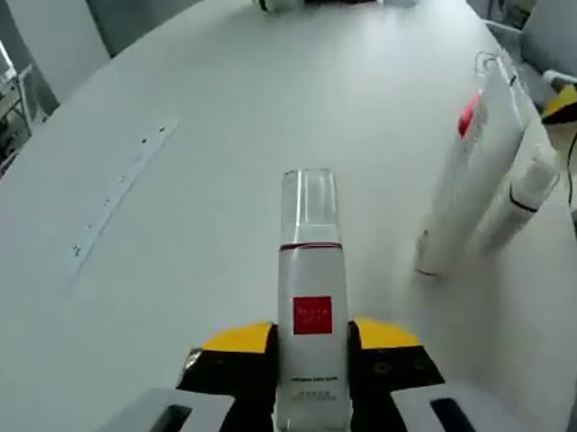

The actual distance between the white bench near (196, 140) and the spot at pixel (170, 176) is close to 6.5 centimetres.
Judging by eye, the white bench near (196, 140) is 37.3 centimetres from the camera.
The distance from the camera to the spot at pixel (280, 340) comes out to 10.3 centimetres.
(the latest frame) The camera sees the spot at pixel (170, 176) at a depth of 34.2 centimetres.
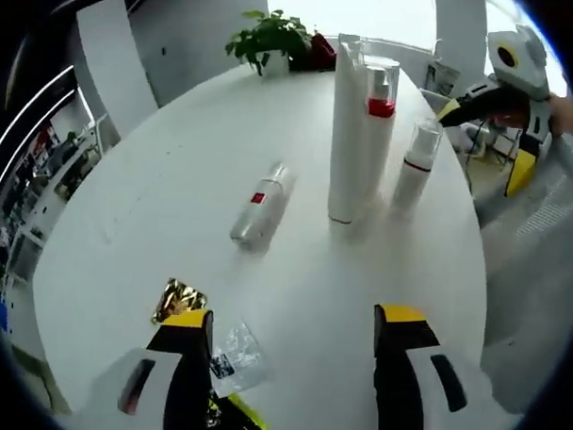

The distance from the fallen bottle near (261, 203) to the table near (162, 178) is 25.5 centimetres.
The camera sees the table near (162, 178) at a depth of 33.6 centimetres.
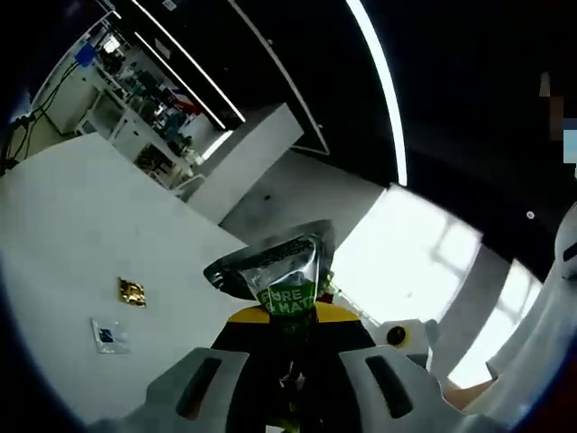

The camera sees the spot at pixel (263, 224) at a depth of 338.3 centimetres.
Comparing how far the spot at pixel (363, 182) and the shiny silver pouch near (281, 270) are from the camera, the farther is the spot at pixel (363, 182).
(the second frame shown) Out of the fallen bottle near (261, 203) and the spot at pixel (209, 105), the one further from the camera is the spot at pixel (209, 105).
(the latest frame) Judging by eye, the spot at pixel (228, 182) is 286.8 centimetres from the camera.
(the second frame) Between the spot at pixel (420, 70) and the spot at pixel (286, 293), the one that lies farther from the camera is the spot at pixel (420, 70).
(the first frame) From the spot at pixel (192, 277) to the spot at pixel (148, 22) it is 305.5 centimetres.
